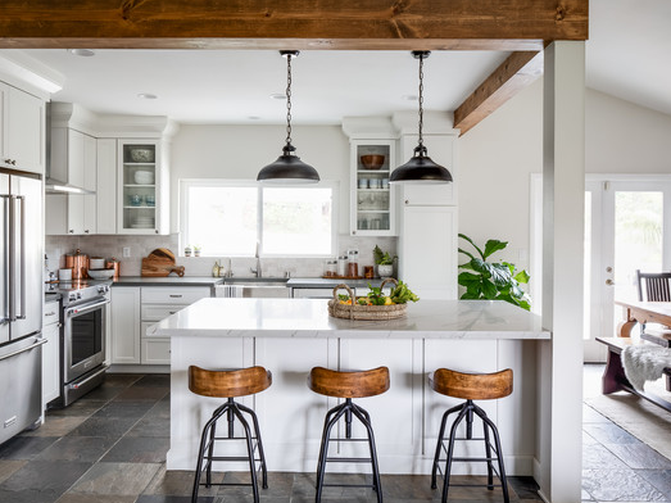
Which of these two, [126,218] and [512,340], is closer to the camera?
[512,340]

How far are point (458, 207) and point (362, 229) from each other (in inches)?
41.2

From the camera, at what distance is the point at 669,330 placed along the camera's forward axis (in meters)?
5.11

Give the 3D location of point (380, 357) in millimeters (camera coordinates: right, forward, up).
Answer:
(264, 3011, -621)

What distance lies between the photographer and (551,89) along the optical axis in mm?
2686

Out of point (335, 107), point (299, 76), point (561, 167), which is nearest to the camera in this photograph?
point (561, 167)

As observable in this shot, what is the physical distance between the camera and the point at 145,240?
578 centimetres

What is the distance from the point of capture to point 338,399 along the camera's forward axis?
119 inches

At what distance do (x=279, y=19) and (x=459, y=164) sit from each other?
11.2 ft

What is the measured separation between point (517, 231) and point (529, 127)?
1.13 m

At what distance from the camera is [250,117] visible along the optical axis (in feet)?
17.8

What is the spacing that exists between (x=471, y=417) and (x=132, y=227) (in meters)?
4.15

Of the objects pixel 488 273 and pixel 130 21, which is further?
pixel 488 273

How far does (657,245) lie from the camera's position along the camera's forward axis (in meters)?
5.65

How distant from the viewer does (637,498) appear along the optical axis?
2.71 metres

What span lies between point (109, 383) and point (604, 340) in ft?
15.0

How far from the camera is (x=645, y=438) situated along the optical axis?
3.54m

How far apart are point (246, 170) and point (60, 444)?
3.33m

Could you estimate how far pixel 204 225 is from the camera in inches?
232

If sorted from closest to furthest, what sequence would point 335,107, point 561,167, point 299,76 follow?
point 561,167 < point 299,76 < point 335,107

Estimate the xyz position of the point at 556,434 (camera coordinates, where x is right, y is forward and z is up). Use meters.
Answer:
(1.14, 2.65, -0.95)

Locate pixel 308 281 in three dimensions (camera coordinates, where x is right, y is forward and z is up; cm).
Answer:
(-27, 518, -30)

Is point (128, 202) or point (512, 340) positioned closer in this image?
point (512, 340)
